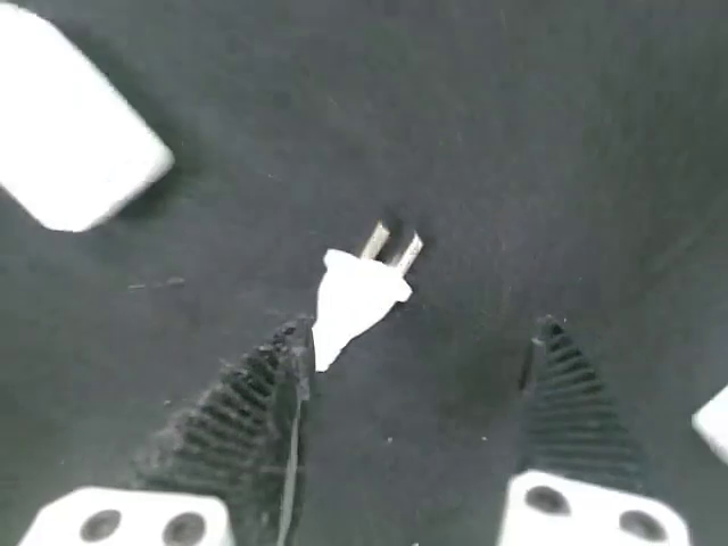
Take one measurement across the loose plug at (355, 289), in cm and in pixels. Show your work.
True size ≈ 2.7 cm
Endpoints: (325, 254), (381, 319)
Size in the image = √((381 - 325)² + (319 - 254)²) = 86 px
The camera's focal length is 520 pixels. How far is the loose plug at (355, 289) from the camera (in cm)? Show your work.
Distance = focal length × true size / size in the image = 520 × 2.7 / 86 = 16.3 cm
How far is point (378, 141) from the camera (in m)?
0.144
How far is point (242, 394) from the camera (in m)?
0.099
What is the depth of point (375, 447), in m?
0.172
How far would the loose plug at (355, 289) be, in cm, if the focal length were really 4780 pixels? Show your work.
Distance = focal length × true size / size in the image = 4780 × 2.7 / 86 = 150.1 cm
